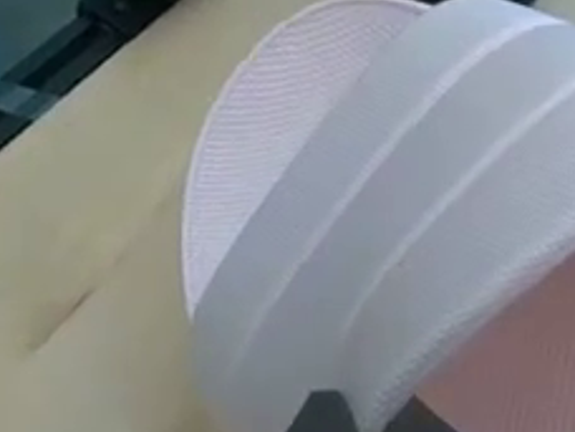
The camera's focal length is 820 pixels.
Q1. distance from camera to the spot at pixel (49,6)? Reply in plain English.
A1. It's roughly 1359 millimeters from the lens.

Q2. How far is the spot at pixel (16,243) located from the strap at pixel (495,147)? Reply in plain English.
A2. My estimate is 184 millimeters.

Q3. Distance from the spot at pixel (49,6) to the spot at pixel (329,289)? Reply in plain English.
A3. 1350 millimeters or so.

